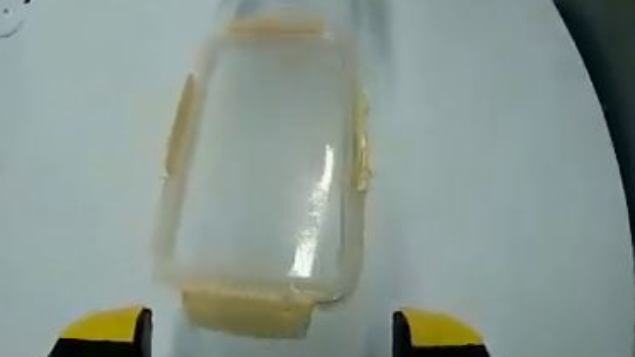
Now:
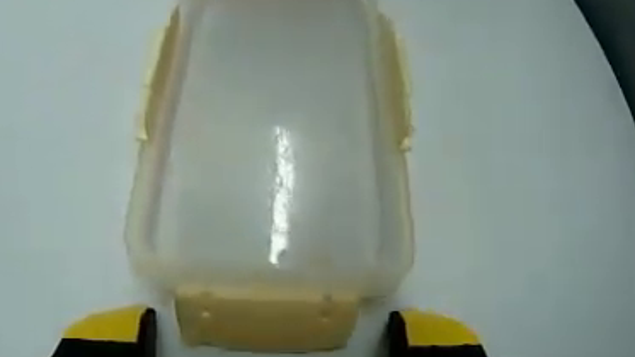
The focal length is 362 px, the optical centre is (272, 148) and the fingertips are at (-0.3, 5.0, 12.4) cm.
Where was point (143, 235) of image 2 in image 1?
[164, 247]
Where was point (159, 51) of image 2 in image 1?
[177, 112]
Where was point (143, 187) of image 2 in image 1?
[165, 213]
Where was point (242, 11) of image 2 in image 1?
[250, 70]
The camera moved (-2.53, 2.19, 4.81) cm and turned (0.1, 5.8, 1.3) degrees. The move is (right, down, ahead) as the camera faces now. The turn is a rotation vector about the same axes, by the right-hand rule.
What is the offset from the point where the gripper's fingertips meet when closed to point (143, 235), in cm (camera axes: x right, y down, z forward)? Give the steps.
Match in image 1: (164, 247)
Lens distortion: too large to triangulate
Depth by eye ≈ 13.6 cm
Right of the camera ≈ -5.2 cm
Down from the camera ≈ 3.5 cm
From the fingertips = (right, down, depth) − fingertips = (-5.2, 3.5, 13.6) − (-0.3, 5.0, 12.4) = (-4.9, -1.5, 1.2) cm
Between the fingers? maybe
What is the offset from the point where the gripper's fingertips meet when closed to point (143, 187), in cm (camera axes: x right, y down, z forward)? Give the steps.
Match in image 1: (165, 213)
Lens distortion: small
Without the rotation = (165, 213) rotated by (-0.1, -5.8, -1.3) degrees = (125, 219)
Disparity in y = 219 − 187 = 32 px
Pixels from centre = 219 − 148 = 71 px
Depth = (focal length × move down − pixels from centre × move ahead) ÷ disparity = (362 × 2.19 − 71 × 4.81) ÷ 32 = (792.78 − 341.51) ÷ 32 = 451.27 ÷ 32 = 14.1 cm
Right of the camera ≈ -5.3 cm
Down from the camera ≈ 1.6 cm
From the fingertips = (right, down, depth) − fingertips = (-5.3, 1.6, 14.1) − (-0.3, 5.0, 12.4) = (-5.0, -3.4, 1.7) cm
Between the fingers? no
